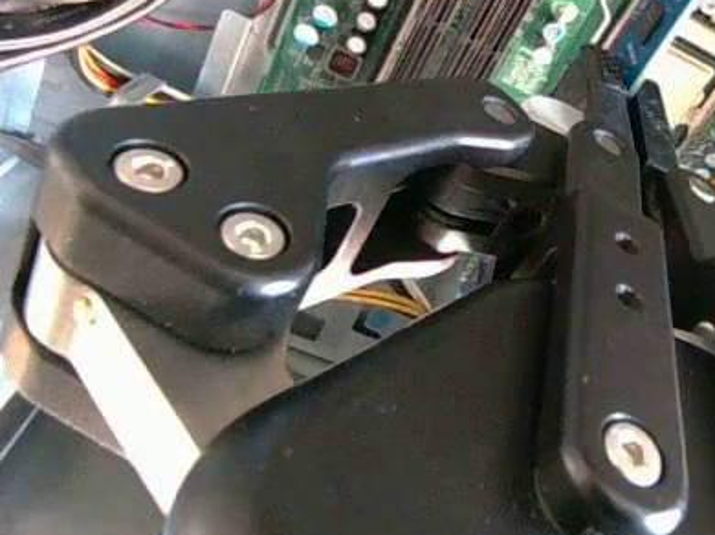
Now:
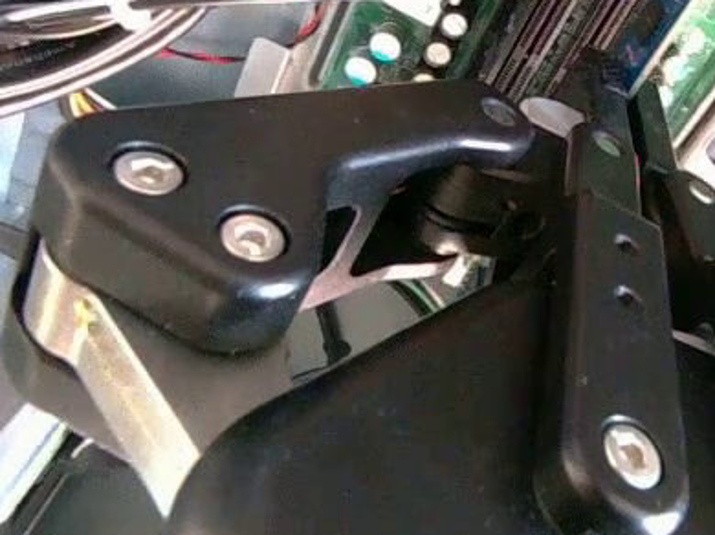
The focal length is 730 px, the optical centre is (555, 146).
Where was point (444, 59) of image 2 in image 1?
[371, 25]
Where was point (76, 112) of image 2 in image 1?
[82, 68]
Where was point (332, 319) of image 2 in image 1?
hidden
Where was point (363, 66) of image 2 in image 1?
[308, 32]
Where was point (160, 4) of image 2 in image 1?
out of view
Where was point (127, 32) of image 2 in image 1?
out of view
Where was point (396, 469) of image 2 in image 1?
on the gripper
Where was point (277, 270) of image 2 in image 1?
on the gripper
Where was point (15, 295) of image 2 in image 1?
on the gripper
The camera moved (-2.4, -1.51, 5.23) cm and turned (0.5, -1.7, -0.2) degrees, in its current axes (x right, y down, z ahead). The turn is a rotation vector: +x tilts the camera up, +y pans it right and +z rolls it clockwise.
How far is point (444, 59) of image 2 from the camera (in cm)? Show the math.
In image 1: (371, 25)
Lens distortion: small
With the camera's turn undone = (371, 25) rotated by (-0.5, 1.7, 0.2) degrees = (395, 32)
Shift in x = 395 - 444 = -49 px
Pixels from centre = 395 - 555 = -160 px
Depth = (focal length * move right - pixels from centre * move ahead) / shift = (730 * (-2.4) - (-160) * 5.23) / (-49) = (-1752 - (-836.8)) / (-49) = -915.2 / (-49) = 18.7 cm
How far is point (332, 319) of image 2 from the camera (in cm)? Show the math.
In image 1: hidden, so can't triangulate
Depth by eye ≈ 25.1 cm
